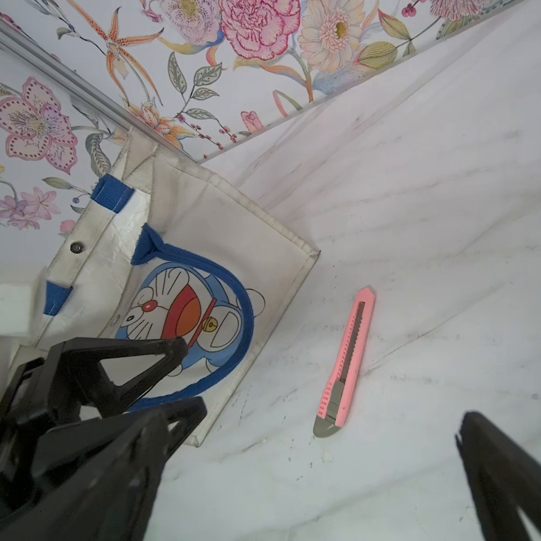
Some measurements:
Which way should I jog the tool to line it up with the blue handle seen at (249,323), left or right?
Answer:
left
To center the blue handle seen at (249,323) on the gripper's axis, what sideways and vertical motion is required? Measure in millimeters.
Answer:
79 mm to the left / 142 mm down
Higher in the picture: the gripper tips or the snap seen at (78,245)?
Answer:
the snap seen at (78,245)
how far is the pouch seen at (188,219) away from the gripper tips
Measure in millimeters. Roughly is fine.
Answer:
277 mm
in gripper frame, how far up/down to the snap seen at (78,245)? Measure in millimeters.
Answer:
66 mm down
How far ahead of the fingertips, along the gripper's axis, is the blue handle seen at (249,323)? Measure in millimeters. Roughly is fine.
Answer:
235 mm
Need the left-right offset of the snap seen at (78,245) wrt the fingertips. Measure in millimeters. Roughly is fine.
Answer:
292 mm to the left
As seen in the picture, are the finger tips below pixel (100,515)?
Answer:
no
